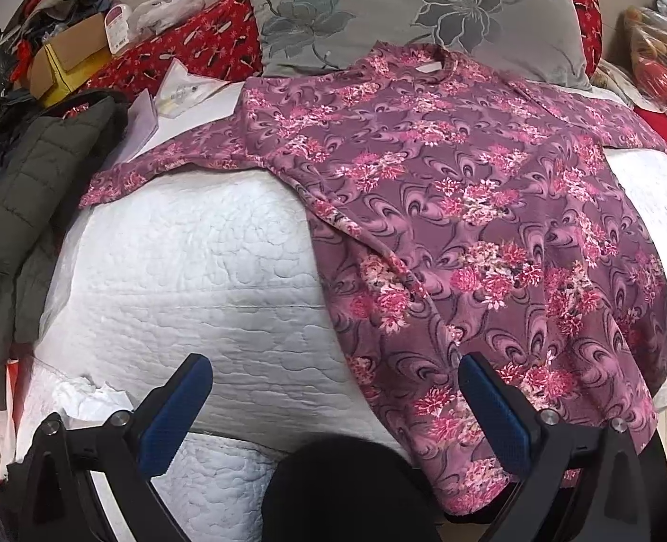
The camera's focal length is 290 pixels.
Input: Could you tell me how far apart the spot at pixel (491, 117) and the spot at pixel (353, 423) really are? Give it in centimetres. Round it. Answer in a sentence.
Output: A string stretched from the spot at pixel (491, 117) to the spot at pixel (353, 423) would measure 35 cm.
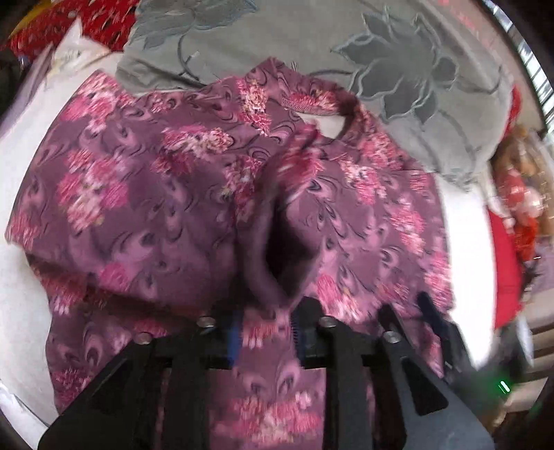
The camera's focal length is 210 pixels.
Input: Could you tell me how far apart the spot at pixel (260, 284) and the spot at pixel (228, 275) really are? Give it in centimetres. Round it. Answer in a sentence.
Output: A string stretched from the spot at pixel (260, 284) to the spot at pixel (228, 275) would measure 4 cm.
